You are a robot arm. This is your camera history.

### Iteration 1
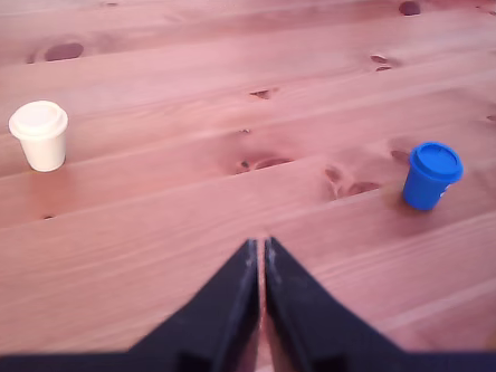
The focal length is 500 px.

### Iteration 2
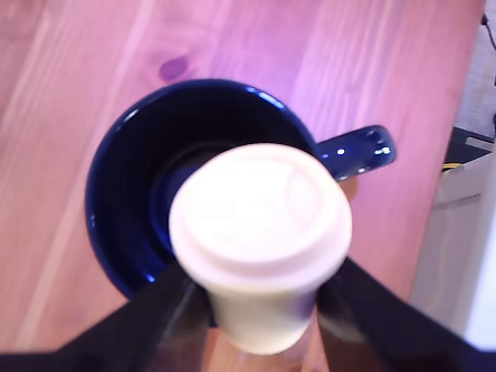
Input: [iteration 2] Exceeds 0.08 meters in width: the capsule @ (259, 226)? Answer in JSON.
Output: {"answer": false}
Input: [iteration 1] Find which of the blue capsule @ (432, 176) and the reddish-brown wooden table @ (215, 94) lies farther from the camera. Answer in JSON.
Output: {"answer": "reddish-brown wooden table"}
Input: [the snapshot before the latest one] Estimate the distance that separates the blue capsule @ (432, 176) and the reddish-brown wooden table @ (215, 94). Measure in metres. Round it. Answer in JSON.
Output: {"answer_m": 0.20}
